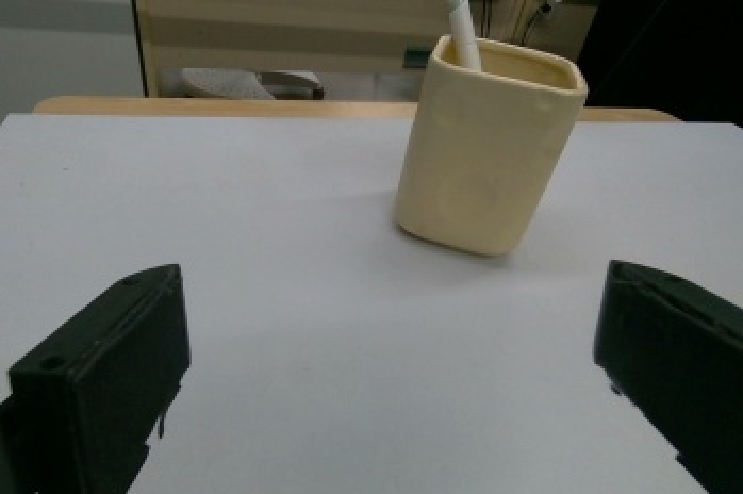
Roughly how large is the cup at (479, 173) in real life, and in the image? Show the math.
True span: about 13.0 cm
Edges: (458, 249), (516, 48)
Apparent span = sqrt((516 - 458)^2 + (249 - 48)^2) = 209 px
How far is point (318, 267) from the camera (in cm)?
27.0
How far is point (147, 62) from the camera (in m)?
1.286
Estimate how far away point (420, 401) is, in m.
0.207
